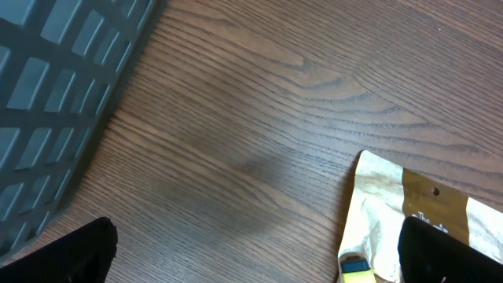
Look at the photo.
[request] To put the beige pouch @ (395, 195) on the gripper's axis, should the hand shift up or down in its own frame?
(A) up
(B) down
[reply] (B)
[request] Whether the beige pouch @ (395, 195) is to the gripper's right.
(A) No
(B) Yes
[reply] (B)
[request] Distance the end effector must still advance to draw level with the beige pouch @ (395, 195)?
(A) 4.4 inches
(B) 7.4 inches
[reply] (A)
